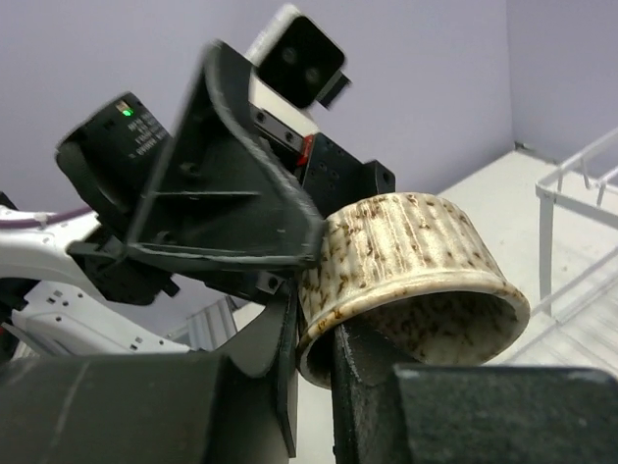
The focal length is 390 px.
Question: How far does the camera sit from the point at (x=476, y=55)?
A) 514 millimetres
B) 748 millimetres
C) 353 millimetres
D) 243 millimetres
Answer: B)

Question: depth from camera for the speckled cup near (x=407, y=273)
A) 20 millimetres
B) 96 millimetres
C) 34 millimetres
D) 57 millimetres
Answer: B)

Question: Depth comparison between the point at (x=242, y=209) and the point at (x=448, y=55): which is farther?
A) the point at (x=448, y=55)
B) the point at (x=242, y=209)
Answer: A)

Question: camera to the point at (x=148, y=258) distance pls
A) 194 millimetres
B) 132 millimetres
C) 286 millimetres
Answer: B)

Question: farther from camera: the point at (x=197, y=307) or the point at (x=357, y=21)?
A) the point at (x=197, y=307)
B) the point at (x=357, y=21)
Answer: A)

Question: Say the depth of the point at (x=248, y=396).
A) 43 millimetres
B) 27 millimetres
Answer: A)

